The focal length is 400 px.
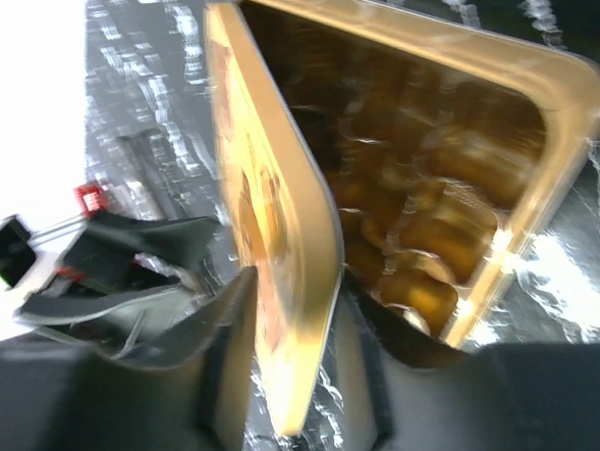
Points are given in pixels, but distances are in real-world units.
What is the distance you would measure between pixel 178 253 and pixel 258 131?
22.7cm

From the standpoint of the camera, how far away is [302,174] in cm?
11.6

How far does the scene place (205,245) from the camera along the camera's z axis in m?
0.329

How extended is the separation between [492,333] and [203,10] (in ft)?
1.058

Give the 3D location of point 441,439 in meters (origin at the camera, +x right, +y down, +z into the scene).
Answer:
(0.018, 0.027, 0.049)

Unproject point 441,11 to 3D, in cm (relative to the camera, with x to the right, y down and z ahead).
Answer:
(6.9, -10.3, 19.1)

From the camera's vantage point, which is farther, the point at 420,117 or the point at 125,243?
the point at 125,243

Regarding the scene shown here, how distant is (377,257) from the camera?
24.3 cm

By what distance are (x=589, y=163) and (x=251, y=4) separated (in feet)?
0.560

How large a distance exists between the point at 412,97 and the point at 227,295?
0.154 metres

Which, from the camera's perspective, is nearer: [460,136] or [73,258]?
[460,136]

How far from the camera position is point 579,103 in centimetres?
13.0

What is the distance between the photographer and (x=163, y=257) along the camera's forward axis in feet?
1.115

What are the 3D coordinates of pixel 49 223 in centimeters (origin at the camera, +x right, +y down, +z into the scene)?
(-65.5, -0.4, 103.3)

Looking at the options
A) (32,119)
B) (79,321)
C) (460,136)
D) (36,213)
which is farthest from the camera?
(36,213)

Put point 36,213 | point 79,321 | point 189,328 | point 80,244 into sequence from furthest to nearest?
point 36,213 > point 80,244 > point 79,321 > point 189,328

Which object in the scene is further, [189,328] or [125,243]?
[125,243]

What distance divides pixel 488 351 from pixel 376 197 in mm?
191

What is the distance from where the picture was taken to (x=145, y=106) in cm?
47.9

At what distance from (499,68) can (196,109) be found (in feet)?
1.042

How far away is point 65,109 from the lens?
2.292 ft

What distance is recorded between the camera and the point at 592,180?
17.3 centimetres

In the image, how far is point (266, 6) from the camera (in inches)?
7.57
